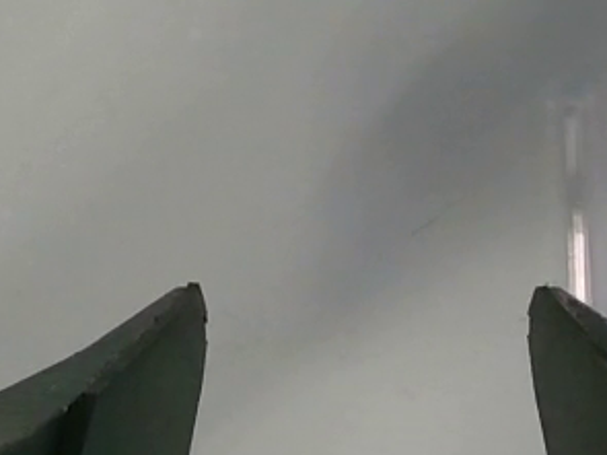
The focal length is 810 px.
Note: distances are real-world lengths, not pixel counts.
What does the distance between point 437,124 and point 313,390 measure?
88 millimetres

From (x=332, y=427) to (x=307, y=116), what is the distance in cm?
9.5

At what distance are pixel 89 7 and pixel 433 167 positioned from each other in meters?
0.100

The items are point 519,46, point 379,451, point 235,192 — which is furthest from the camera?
point 379,451

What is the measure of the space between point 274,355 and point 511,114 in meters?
0.098

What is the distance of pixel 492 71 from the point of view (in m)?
0.206

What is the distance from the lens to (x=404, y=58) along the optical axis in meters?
0.208

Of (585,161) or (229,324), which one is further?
(229,324)

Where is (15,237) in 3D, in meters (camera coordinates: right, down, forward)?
(-0.082, 0.003, 0.239)

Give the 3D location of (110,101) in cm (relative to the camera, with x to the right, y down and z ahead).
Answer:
(-5.2, -3.4, 22.2)

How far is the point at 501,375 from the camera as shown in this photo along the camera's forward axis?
0.764 feet

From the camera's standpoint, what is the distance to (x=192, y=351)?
0.140 meters

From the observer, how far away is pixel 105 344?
0.112 metres

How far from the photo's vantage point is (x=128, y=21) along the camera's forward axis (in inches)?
8.46

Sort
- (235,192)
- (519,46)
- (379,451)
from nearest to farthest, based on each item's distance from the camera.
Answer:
(519,46), (235,192), (379,451)

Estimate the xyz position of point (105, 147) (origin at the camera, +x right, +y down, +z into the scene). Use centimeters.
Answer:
(-5.4, -2.2, 22.7)

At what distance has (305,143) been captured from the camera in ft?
0.717

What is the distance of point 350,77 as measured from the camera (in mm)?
212

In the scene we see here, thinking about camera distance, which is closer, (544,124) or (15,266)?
(544,124)

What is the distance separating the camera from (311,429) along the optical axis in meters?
0.247

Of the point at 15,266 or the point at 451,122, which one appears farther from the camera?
the point at 15,266

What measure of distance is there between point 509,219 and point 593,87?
42mm
